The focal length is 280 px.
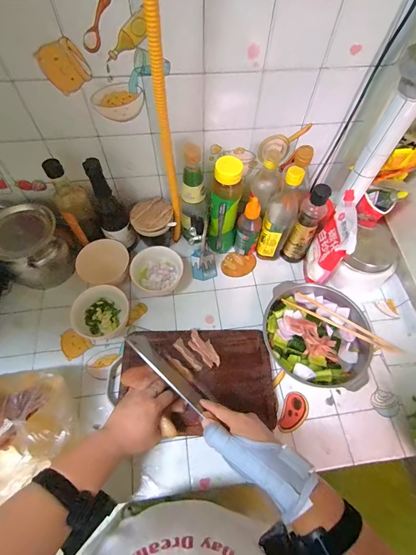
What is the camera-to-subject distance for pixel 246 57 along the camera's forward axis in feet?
1.479

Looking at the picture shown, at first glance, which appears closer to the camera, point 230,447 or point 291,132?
point 230,447

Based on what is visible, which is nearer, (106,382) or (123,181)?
(106,382)

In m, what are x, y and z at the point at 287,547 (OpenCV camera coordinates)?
(0.093, 0.318, 0.331)

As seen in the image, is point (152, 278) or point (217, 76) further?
point (152, 278)

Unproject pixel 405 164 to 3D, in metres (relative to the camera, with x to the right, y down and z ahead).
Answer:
(0.398, -0.227, 0.575)

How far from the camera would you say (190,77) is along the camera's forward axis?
1.528ft

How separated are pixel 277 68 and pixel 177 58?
16.4cm

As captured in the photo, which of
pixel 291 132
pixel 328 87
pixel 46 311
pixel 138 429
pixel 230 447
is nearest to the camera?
pixel 230 447

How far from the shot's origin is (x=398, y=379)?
58.2cm

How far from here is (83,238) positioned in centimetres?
64.6

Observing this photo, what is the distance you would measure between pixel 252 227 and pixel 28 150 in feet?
1.544

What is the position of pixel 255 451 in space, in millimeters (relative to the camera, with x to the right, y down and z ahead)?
(63, 231, 375)

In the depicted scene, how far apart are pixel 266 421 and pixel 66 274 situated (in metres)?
0.549

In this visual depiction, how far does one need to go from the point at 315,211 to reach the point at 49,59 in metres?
0.512

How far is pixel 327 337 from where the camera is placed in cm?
61.5

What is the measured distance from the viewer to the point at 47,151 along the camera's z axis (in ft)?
1.820

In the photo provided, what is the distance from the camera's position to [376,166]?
0.560 m

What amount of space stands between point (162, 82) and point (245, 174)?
0.957 ft

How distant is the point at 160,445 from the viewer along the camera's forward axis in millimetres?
528

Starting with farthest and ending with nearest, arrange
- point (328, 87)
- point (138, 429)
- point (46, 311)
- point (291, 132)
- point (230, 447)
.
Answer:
point (46, 311)
point (291, 132)
point (328, 87)
point (138, 429)
point (230, 447)

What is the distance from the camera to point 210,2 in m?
0.394

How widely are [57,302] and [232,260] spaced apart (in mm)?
425
